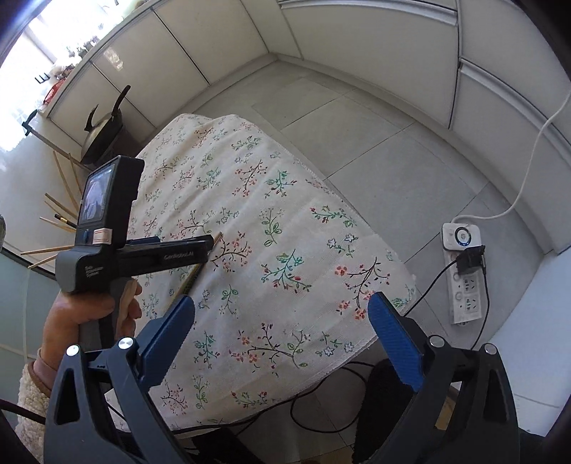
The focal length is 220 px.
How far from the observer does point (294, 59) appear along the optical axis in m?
0.88

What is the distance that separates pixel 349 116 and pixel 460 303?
645 millimetres

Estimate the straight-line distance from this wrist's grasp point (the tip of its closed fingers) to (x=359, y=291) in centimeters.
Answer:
9.2

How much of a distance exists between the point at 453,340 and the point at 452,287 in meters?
0.11

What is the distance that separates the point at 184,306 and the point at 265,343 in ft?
0.42

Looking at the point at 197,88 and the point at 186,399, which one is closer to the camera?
the point at 186,399

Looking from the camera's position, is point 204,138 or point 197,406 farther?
point 204,138

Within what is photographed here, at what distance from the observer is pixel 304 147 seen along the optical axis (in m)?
0.65

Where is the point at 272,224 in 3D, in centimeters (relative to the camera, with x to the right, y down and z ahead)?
(-1.1, -1.3, 25.3)

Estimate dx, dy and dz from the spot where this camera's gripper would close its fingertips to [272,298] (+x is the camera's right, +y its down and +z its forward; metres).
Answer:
(-0.011, 0.027, 0.087)

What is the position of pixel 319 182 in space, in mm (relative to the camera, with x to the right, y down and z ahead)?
(49, -70, 279)

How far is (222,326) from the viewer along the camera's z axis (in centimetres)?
22.5

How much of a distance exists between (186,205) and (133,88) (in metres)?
1.09

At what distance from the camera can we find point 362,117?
0.62 m

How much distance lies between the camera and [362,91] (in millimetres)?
680

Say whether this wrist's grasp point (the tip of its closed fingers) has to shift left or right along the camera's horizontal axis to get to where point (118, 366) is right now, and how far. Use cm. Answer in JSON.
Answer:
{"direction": "left", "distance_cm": 5.7}

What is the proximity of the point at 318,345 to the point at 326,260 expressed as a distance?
0.08 metres

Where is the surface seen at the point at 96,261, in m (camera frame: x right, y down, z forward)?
(-0.140, 0.019, 0.121)

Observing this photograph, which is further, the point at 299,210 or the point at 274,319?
the point at 299,210

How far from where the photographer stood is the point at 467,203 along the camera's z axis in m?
0.40

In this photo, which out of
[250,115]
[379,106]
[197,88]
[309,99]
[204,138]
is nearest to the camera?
[204,138]

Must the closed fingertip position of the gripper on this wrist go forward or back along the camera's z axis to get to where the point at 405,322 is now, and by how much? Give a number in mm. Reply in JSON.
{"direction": "back", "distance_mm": 52}

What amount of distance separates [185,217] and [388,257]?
28.6cm

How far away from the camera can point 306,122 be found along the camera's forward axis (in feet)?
2.31

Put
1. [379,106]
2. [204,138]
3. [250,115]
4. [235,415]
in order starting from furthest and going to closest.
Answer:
[250,115] > [379,106] > [204,138] > [235,415]

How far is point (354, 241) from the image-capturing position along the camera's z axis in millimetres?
209

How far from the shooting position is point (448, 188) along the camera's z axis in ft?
1.43
